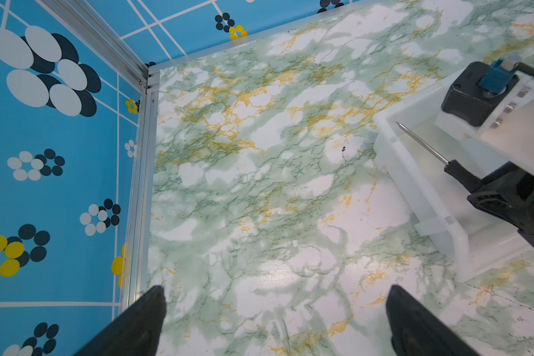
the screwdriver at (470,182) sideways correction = 20 centimetres to the right.
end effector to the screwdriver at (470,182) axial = 13 centimetres.
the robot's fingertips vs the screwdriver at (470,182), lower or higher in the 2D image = Lower.
